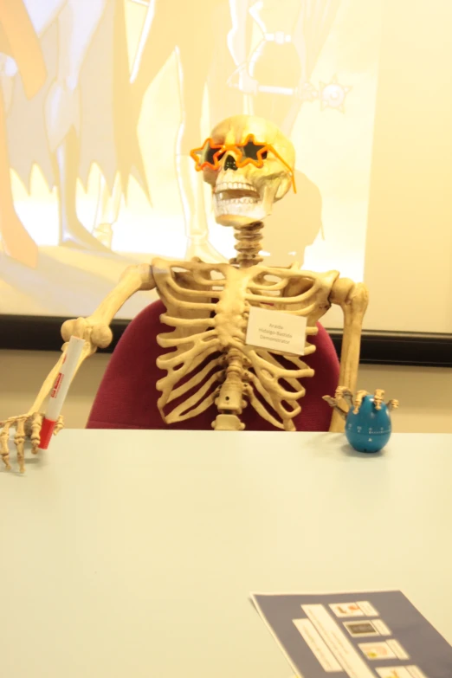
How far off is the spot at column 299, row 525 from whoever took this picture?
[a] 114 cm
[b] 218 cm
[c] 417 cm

[a] 114 cm

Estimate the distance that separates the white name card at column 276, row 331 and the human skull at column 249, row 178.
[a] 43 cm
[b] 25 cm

[b] 25 cm

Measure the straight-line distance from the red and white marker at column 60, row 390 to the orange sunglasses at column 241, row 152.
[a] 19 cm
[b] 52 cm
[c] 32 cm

[b] 52 cm

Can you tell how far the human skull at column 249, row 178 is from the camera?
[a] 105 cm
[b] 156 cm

[b] 156 cm

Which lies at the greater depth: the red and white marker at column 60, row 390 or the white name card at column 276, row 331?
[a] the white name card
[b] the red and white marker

[a] the white name card

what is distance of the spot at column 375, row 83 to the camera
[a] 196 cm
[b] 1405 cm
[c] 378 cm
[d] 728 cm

[a] 196 cm

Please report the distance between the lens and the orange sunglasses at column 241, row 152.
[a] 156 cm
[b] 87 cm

[a] 156 cm

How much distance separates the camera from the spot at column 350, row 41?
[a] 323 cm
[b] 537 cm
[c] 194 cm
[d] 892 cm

[c] 194 cm

